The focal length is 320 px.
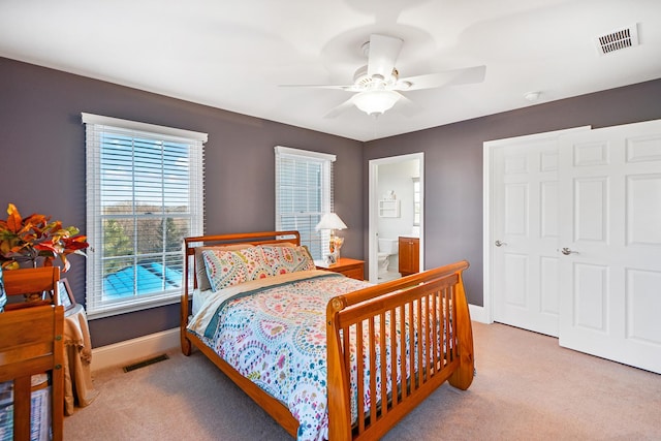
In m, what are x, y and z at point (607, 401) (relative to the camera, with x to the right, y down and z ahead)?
(1.94, 1.27, 2.21)

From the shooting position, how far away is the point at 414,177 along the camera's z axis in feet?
22.4

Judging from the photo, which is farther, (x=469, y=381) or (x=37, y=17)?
(x=469, y=381)

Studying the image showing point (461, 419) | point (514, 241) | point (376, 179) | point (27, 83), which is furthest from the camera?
point (376, 179)

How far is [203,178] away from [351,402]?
8.56ft

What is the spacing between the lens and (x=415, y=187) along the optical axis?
22.4 feet

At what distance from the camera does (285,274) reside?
10.1ft

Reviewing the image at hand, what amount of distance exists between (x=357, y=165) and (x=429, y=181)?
1.21 meters

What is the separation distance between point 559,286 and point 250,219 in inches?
130

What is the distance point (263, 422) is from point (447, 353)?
1330mm

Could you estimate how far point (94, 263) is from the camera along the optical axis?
2.64m

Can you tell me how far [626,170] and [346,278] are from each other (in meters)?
2.61

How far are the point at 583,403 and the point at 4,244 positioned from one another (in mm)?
3934

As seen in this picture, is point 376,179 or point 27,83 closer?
point 27,83

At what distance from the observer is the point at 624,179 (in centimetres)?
271

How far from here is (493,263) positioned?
12.2 ft

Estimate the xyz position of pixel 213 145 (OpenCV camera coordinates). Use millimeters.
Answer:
(-1244, -800, 3344)

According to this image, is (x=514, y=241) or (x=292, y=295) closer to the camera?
(x=292, y=295)

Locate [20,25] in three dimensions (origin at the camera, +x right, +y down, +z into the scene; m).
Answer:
(-1.88, -1.18, 1.91)

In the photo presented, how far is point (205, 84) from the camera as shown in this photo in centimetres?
276

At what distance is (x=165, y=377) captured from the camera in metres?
2.55

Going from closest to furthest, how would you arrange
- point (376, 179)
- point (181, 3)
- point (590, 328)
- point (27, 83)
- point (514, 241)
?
point (181, 3) → point (27, 83) → point (590, 328) → point (514, 241) → point (376, 179)

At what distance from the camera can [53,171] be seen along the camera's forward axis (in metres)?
2.47
